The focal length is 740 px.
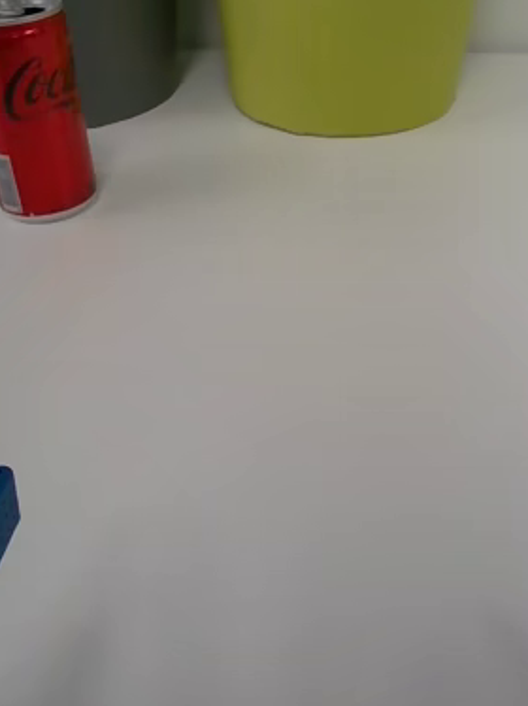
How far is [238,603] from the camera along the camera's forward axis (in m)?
0.216

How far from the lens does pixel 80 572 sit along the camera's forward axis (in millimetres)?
226

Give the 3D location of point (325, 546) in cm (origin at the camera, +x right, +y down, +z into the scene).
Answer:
(1.9, 5.7, 22.9)

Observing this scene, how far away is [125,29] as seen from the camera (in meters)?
0.452

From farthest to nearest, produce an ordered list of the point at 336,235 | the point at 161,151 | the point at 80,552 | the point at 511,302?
the point at 161,151
the point at 336,235
the point at 511,302
the point at 80,552

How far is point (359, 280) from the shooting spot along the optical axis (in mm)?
333

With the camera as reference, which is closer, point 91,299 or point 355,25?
point 91,299

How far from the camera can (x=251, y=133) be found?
0.464 m

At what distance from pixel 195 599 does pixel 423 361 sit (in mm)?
127

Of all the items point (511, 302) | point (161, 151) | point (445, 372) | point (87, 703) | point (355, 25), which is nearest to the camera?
point (87, 703)

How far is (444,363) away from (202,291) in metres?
0.111

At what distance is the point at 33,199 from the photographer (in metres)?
0.373

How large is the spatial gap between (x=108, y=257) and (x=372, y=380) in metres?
0.148

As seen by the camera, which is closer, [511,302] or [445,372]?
[445,372]

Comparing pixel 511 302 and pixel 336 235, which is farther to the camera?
pixel 336 235

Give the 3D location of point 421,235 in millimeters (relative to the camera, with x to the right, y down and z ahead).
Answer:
(78, -59, 362)

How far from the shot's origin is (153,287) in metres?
0.335

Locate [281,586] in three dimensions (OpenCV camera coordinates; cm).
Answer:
(0.5, 6.6, 21.9)

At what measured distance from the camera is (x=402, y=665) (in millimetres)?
200

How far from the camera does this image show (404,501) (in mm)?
240

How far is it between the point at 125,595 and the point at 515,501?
0.122m

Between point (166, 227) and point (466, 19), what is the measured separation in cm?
23.7

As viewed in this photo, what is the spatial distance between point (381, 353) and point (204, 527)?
10.2 centimetres
